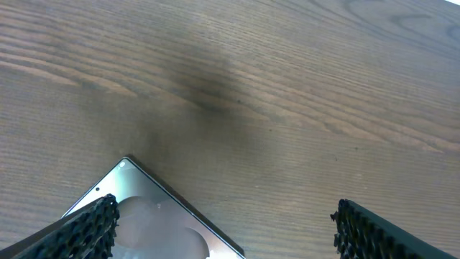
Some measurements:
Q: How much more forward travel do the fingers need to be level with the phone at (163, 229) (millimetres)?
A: ~90 mm
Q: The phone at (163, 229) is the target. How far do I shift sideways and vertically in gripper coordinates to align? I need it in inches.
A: Left 2.6 in, down 4.5 in
